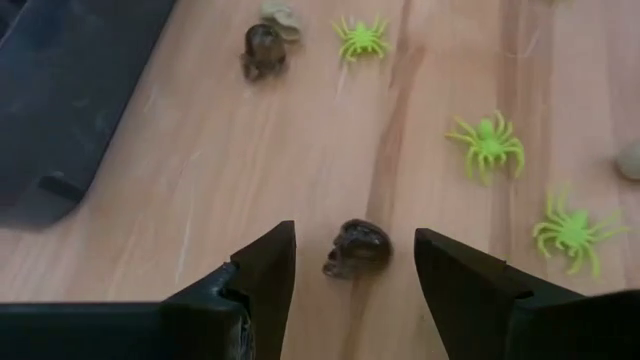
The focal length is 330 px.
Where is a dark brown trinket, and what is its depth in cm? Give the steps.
Pixel: (361, 253)
Edges: (333, 242), (386, 265)
Size in pixels = sqrt((386 - 333)**2 + (265 - 242)**2) = 58 px
True size ~ 2.1 cm
Depth = focal length * true size / size in pixels = 330 * 2.1 / 58 = 11.9 cm
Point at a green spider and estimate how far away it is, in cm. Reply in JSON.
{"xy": [492, 143], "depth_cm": 13.3}
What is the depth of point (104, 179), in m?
0.142
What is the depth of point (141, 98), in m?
0.156
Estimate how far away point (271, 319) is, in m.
0.075
